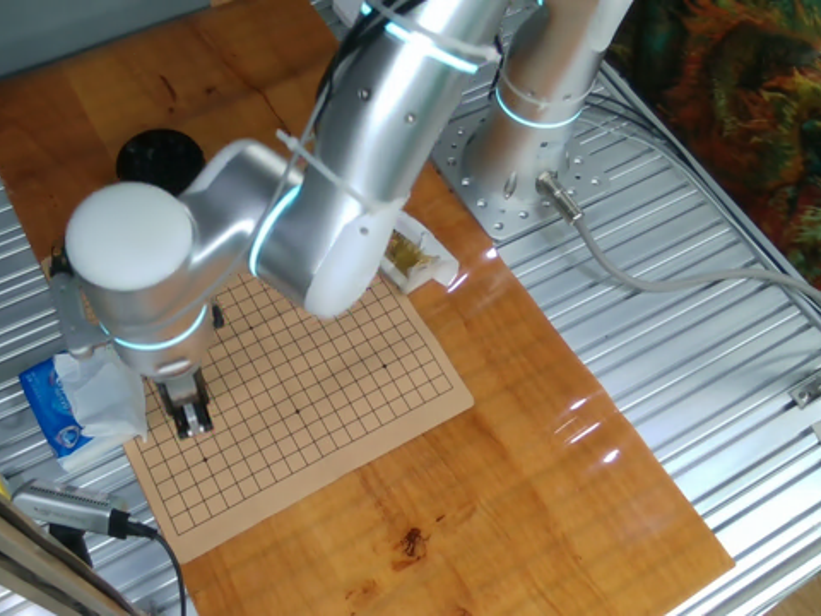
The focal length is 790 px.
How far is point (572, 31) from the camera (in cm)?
93.9
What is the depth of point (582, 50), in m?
0.960
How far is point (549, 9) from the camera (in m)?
0.933
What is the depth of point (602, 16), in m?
0.896
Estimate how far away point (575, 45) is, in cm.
95.4
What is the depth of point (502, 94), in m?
1.091
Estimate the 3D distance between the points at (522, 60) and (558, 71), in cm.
5.0
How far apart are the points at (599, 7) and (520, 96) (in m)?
0.182
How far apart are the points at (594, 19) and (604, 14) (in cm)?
1.5
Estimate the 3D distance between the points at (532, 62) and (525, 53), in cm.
1.5
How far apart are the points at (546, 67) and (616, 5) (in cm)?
12.7
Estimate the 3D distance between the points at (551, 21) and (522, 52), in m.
0.068
